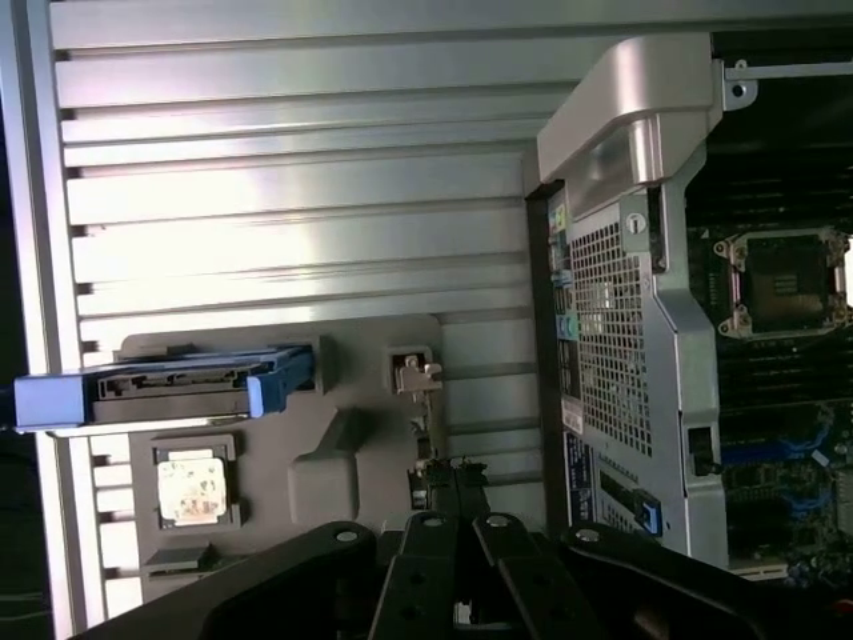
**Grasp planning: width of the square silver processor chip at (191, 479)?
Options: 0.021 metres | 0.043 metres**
0.043 metres

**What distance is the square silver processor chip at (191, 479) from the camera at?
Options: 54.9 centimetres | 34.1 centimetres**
34.1 centimetres

